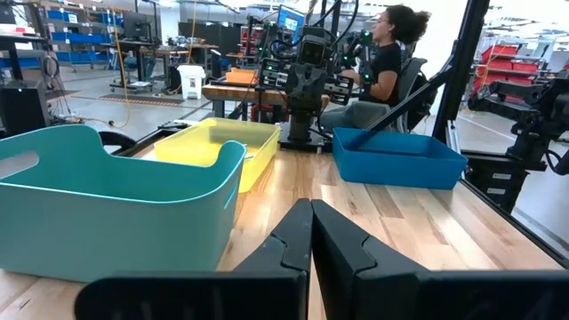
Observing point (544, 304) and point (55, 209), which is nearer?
point (544, 304)

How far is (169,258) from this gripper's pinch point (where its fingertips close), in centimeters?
20.7

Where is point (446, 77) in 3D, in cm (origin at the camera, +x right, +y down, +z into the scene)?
(38.5, -20.3, 68.5)

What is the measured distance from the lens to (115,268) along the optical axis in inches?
10.80

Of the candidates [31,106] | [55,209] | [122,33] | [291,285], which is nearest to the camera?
[291,285]

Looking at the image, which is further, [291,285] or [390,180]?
[390,180]

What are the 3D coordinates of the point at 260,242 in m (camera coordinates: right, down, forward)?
(-0.034, 0.106, 0.382)

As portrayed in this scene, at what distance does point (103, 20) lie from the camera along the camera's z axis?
15.225 feet

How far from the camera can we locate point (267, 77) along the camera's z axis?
59.4cm

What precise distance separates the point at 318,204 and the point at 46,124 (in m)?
3.639

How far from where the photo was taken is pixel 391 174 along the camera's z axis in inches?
22.83

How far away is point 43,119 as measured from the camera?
2.779m

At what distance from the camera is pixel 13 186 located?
23.3cm

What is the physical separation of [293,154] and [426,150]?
33.5cm

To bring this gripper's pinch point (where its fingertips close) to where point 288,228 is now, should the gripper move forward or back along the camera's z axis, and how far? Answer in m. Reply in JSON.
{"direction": "back", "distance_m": 0.031}

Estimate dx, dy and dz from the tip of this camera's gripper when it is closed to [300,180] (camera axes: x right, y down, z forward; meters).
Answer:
(0.017, 0.017, 0.469)

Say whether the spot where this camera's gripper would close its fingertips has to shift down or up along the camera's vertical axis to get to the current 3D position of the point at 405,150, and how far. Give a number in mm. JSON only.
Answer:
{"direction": "up", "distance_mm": 49}

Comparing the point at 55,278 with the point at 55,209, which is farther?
the point at 55,278

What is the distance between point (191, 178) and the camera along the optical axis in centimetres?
40.8

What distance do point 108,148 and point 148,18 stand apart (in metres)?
4.932

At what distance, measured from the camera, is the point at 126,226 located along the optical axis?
0.245m

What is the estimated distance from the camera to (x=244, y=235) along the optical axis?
0.394 meters

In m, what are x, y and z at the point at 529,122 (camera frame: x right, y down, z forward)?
(0.606, -0.100, 0.709)

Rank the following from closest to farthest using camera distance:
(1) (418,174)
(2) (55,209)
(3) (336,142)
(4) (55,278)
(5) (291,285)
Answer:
(5) (291,285) < (2) (55,209) < (4) (55,278) < (1) (418,174) < (3) (336,142)

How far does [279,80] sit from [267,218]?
29.8 cm

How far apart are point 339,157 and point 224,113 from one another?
1.508 m

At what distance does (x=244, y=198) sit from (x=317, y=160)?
0.261m
